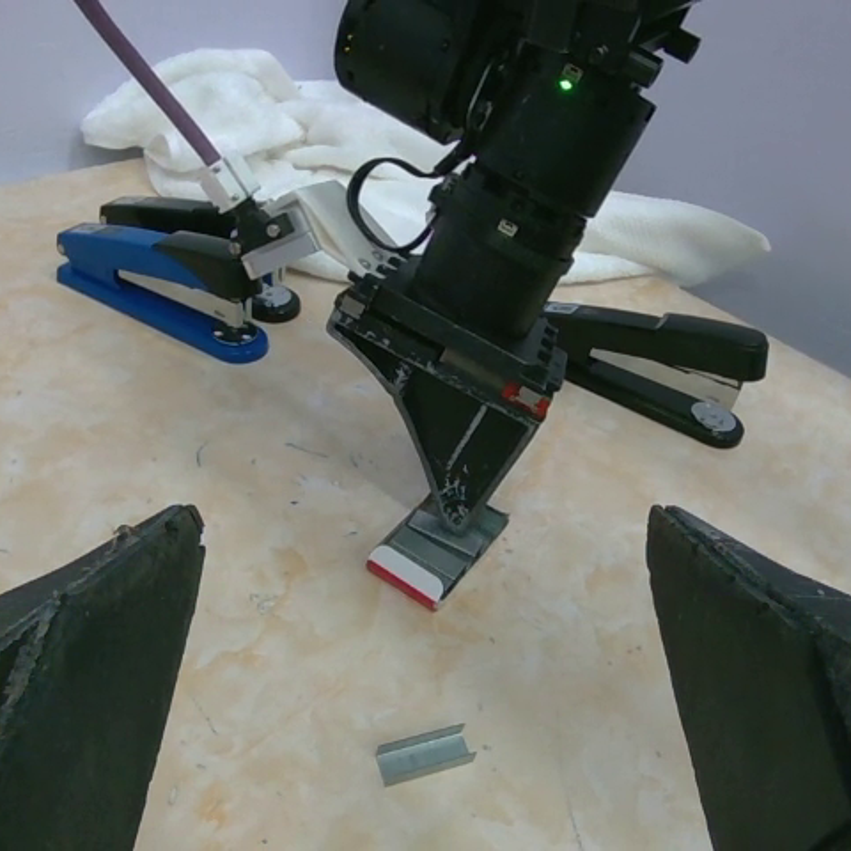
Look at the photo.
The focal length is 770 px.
sideways offset the blue stapler near (151, 257) vs gripper
Use centimeters.

Left: 16.1 centimetres

What's the along-axis gap between the gripper tips and the blue stapler near (151, 257) in centimeters?

28.6 centimetres

